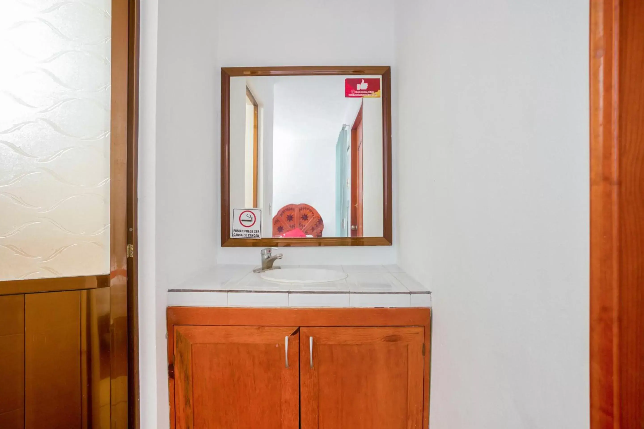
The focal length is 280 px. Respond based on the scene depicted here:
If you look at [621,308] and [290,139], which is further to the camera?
[290,139]

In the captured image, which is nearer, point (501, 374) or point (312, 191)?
point (501, 374)

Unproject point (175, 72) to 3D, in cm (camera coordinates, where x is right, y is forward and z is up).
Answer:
(-60, 115, 58)

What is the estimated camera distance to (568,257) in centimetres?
48

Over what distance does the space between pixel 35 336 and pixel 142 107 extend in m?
0.81

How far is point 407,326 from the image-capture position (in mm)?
1089

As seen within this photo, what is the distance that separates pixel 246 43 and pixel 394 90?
0.89 meters

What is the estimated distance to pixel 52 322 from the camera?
881 mm

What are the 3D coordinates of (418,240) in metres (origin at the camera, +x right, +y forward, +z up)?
(0.43, 1.24, -0.11)

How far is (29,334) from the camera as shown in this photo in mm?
865

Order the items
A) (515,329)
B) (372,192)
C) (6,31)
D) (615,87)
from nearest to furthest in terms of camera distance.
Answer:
1. (615,87)
2. (515,329)
3. (6,31)
4. (372,192)

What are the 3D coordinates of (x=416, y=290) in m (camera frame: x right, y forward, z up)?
(0.38, 1.12, -0.30)

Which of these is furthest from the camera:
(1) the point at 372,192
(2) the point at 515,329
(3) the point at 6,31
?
(1) the point at 372,192

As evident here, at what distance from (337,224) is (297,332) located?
2.19 ft

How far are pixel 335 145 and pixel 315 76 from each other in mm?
405

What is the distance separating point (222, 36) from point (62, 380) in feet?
5.65

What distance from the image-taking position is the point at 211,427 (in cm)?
109

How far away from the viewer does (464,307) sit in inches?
32.6

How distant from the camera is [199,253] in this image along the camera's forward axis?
1385 mm

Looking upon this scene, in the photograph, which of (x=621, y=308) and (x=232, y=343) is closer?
(x=621, y=308)

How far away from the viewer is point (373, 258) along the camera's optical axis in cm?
161

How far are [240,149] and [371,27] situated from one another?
1.02 meters

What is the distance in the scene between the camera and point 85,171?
93 cm
